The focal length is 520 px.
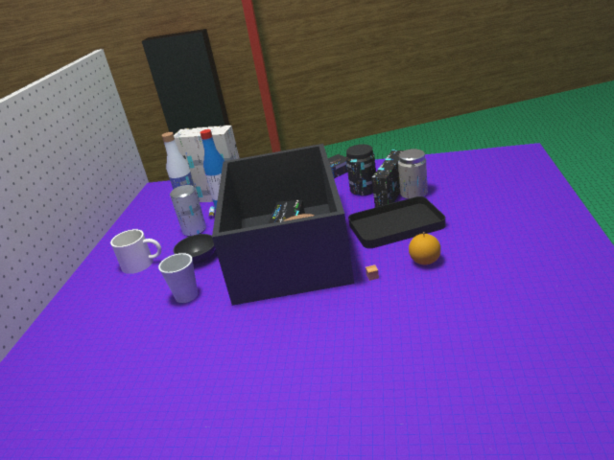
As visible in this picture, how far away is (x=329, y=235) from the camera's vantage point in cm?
102.6

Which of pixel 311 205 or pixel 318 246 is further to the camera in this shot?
pixel 311 205

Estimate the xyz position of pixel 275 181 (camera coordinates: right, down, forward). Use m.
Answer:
(-0.081, -0.126, 1.361)

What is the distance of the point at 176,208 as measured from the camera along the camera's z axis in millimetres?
1339

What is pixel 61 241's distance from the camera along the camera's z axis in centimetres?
127.4

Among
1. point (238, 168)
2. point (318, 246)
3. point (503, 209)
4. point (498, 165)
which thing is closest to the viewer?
point (318, 246)

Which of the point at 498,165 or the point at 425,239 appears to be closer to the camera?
the point at 425,239

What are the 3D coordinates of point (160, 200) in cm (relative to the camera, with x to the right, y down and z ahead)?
(-44.8, -9.0, 160.1)

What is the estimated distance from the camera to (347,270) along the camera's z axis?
1072 millimetres

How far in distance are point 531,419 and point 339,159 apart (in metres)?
0.971

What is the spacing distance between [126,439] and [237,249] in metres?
0.384

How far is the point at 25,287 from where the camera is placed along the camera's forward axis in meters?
1.138

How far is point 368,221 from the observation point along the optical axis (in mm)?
1292

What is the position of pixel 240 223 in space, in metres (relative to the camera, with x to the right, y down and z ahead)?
(-0.173, -0.016, 1.356)

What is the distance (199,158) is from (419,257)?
2.325 ft

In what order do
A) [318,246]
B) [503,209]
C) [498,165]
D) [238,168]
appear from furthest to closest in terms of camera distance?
[498,165] > [238,168] > [503,209] > [318,246]

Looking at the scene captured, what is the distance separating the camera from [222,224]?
3.522 feet

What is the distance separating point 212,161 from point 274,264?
18.26 inches

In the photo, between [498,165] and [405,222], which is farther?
[498,165]

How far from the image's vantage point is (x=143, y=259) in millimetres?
1260

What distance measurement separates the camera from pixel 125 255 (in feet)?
4.055

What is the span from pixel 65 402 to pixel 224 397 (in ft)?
0.969

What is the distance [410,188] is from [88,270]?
83.7 cm
